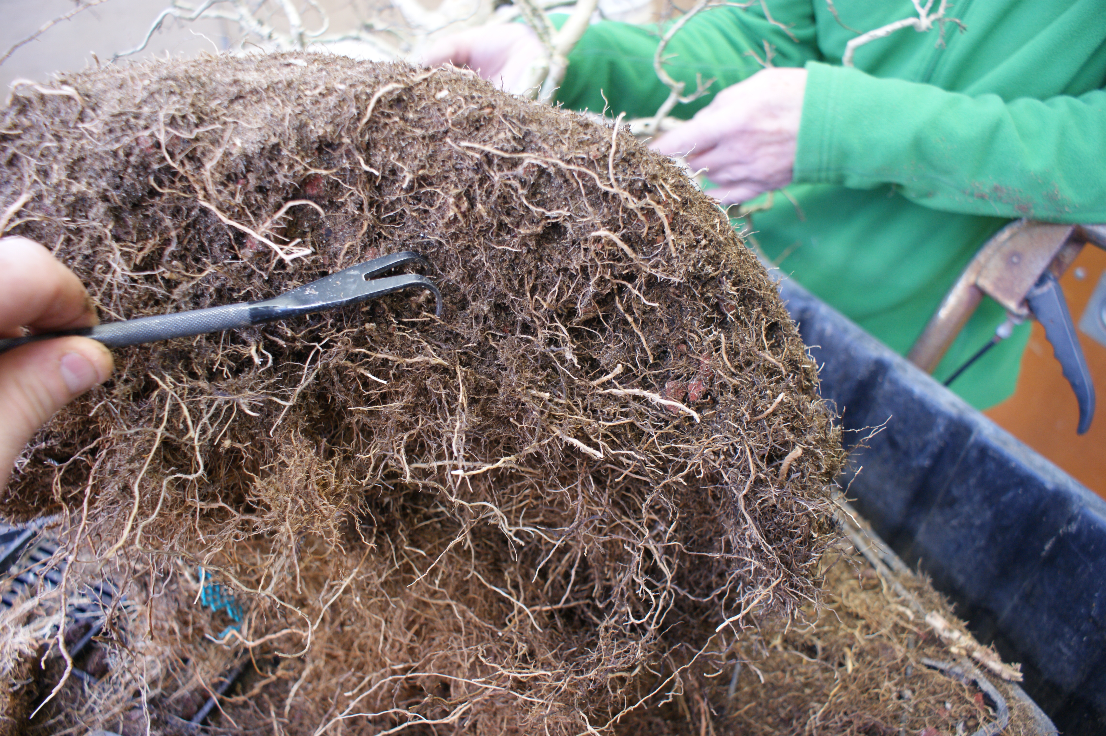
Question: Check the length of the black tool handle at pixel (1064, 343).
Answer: 100 millimetres

